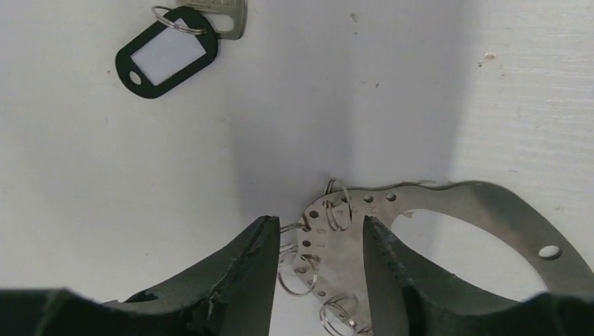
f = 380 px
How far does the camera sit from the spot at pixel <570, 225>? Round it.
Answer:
About 0.15 metres
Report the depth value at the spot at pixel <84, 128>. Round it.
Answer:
About 0.18 metres
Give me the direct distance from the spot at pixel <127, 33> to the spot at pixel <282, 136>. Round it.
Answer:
About 0.07 metres
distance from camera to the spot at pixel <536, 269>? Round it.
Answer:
About 0.16 metres
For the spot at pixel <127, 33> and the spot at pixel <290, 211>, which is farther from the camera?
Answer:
The spot at pixel <290, 211>
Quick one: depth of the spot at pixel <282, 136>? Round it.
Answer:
About 0.16 metres
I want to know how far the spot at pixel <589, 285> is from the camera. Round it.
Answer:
About 0.16 metres
